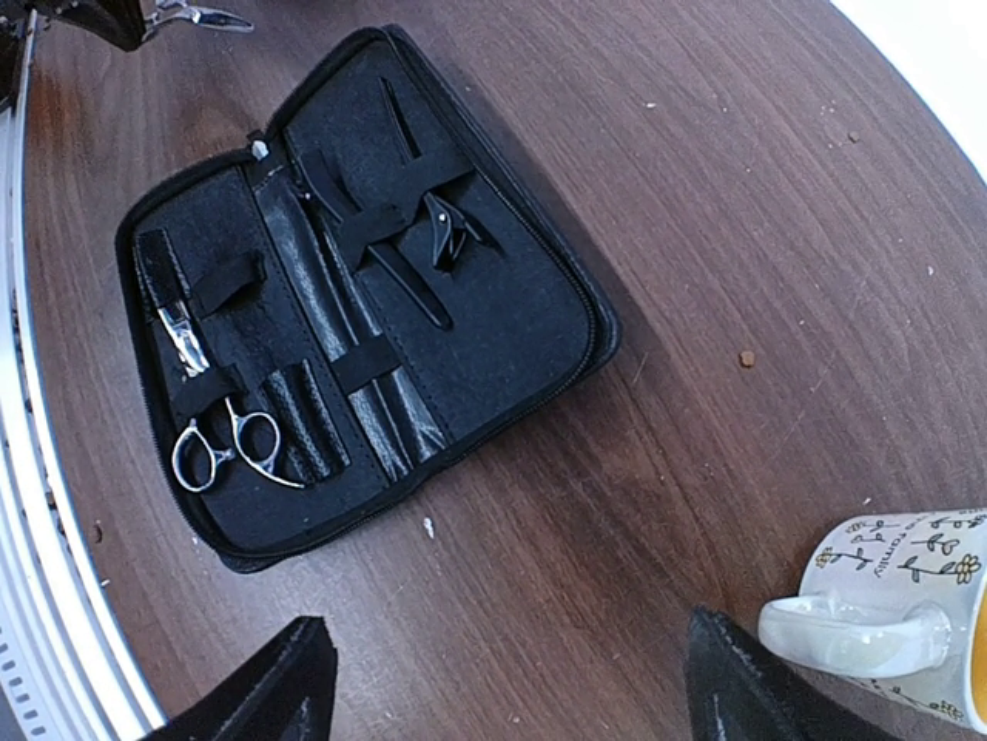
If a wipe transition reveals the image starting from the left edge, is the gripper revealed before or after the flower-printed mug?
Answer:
Before.
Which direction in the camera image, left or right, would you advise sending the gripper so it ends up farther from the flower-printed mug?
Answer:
Left.
